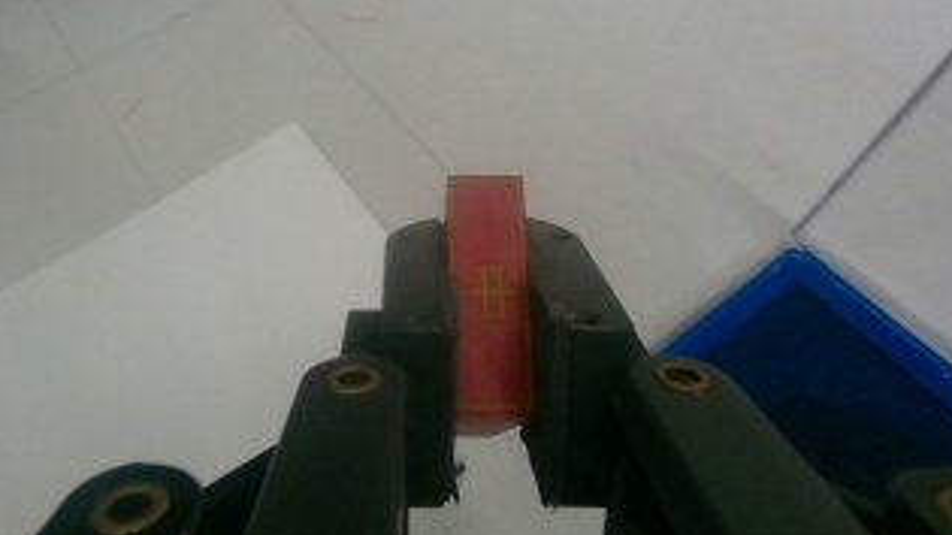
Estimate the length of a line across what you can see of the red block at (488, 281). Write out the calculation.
Actual span ≈ 3.6 cm
Opposite edges: (484, 178), (496, 431)
Apparent span = √((496 − 484)² + (431 − 178)²) = 253 px
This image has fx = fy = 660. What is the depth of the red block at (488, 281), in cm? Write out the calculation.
Depth = focal length × actual span ÷ apparent span = 660 × 3.6 ÷ 253 = 9.4 cm
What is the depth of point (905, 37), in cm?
24.8
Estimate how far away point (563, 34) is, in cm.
26.7
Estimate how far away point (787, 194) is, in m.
0.217
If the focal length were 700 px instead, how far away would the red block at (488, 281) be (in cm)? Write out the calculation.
Depth = focal length × actual span ÷ apparent span = 700 × 3.6 ÷ 253 = 10.0 cm
